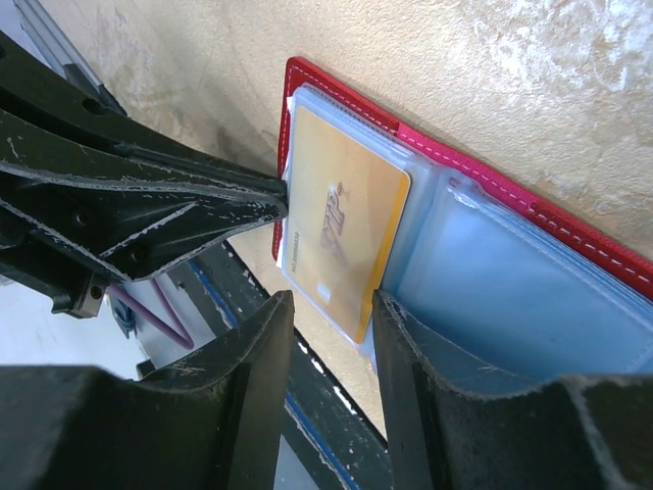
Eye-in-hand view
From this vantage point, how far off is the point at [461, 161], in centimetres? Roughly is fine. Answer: Its depth is about 11 centimetres.
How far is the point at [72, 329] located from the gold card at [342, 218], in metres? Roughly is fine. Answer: It comes to 2.77 metres.
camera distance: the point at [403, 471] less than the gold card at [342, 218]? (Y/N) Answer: Y
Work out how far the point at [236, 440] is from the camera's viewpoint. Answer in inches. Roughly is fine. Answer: That's 3 inches.
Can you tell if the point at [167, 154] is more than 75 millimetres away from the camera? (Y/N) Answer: Y
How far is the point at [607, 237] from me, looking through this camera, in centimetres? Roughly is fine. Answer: Depth: 9 centimetres.
